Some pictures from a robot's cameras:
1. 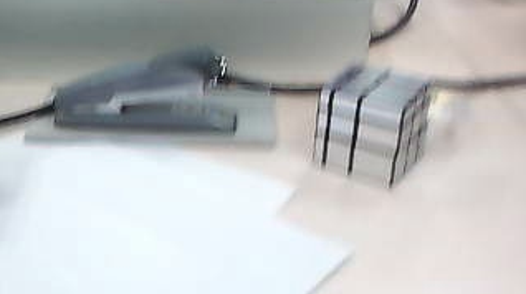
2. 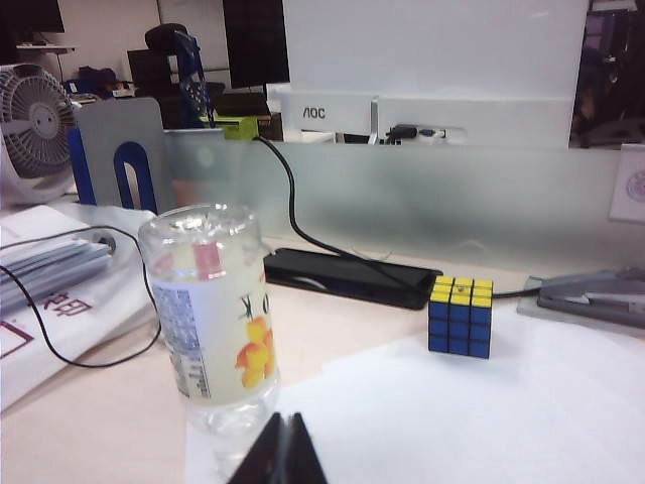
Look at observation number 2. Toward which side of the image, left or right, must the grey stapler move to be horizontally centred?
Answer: Left.
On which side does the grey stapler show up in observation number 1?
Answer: Left.
